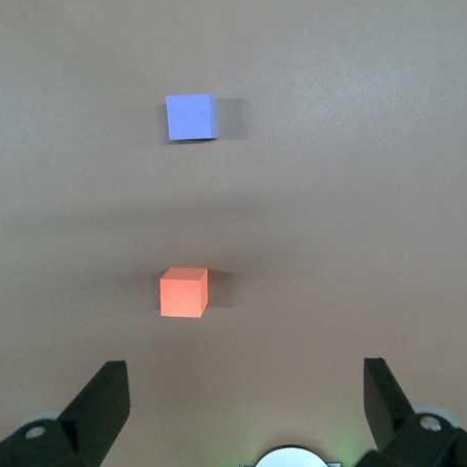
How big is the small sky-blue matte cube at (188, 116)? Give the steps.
Physical size ~ 6.5 cm
Edge pixels: (168, 118), (215, 115)
Size in the image = sqrt((215 - 168)**2 + (118 - 115)**2) = 47 px
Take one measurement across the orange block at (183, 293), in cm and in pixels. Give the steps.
Physical size ~ 7.6 cm
Edge pixels: (183, 268), (183, 316)
Size in the image = 316 - 268 = 48 px
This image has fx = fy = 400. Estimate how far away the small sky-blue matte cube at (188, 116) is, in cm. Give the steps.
Distance from the camera = focal length * physical size / size in the image = 400 * 6.5 / 47 = 55.3 cm
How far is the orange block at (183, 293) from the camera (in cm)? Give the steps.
Distance from the camera = focal length * physical size / size in the image = 400 * 7.6 / 48 = 63.3 cm
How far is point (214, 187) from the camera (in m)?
0.633
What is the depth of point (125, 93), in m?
0.605
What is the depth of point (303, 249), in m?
0.650
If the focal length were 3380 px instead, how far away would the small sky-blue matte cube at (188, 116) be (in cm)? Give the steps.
Distance from the camera = focal length * physical size / size in the image = 3380 * 6.5 / 47 = 467.4 cm
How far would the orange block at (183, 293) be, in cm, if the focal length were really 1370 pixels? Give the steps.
Distance from the camera = focal length * physical size / size in the image = 1370 * 7.6 / 48 = 216.9 cm
